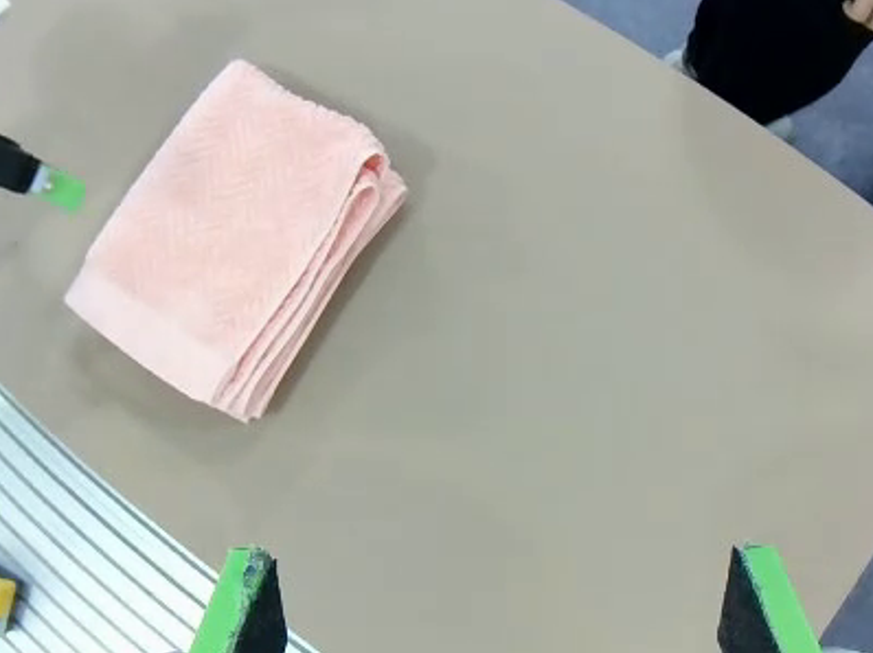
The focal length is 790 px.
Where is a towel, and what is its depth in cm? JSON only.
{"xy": [211, 275], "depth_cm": 61.8}
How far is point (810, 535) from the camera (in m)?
0.64
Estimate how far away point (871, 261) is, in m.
0.66
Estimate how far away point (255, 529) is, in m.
0.65
